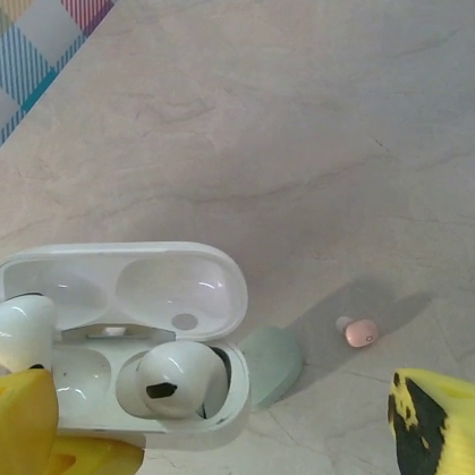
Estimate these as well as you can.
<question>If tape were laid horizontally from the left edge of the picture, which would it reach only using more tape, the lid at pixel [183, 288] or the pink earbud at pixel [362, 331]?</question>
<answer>The pink earbud.</answer>
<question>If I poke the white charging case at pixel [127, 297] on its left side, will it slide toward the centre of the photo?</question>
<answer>Yes.</answer>
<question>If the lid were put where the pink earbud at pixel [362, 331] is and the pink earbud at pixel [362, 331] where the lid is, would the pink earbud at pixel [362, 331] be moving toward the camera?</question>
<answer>Yes.</answer>
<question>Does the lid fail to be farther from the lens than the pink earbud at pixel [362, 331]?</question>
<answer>Yes.</answer>
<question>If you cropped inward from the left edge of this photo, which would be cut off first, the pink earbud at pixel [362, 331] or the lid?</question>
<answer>The lid.</answer>
